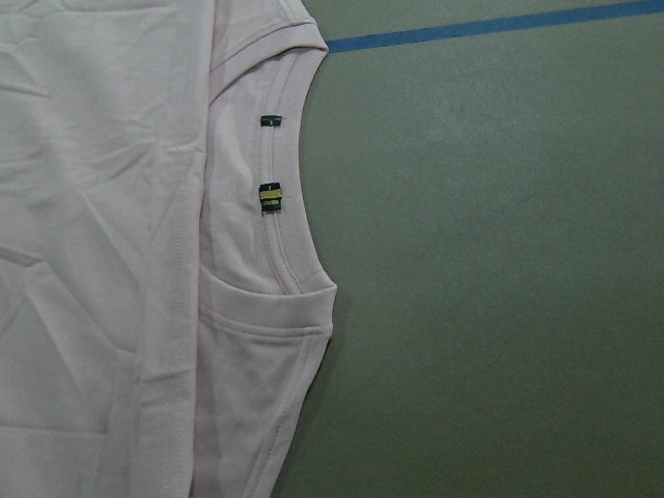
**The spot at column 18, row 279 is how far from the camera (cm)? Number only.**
27.1

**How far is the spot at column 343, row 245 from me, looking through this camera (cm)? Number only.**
25.4

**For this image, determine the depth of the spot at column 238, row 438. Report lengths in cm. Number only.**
22.6

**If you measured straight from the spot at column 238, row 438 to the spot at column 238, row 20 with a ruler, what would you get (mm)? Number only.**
259

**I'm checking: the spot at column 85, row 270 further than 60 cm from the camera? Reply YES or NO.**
NO

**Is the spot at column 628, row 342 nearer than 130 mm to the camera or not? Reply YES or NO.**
NO

